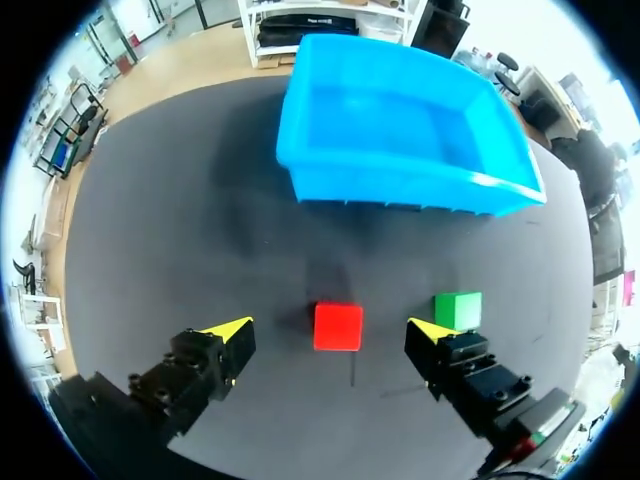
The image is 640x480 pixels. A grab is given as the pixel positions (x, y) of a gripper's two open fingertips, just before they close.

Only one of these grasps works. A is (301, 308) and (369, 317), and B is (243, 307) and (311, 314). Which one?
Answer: A

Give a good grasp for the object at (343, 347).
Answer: [[299, 320], [370, 323]]

